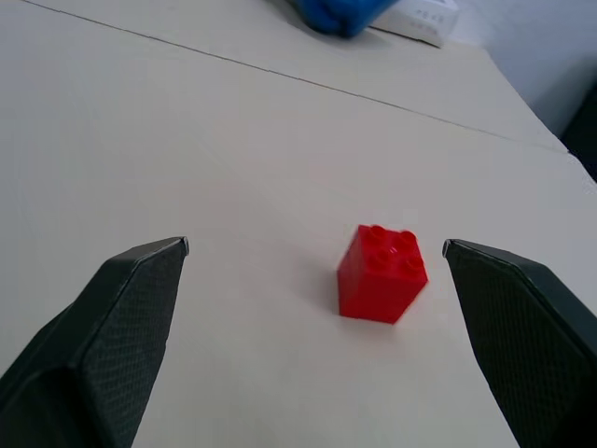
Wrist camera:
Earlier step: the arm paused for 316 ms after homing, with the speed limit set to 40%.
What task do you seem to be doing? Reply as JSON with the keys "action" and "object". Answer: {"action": "pick up", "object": "toy block"}
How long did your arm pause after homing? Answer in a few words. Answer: For 316 ms.
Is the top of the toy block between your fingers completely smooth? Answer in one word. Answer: Studded
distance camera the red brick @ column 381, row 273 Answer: 16.7 centimeters
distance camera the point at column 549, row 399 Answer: 6.1 centimeters
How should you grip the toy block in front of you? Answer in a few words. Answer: Gently, by two opposite sides.
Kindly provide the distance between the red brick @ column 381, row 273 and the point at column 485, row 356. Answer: 8.8 centimeters
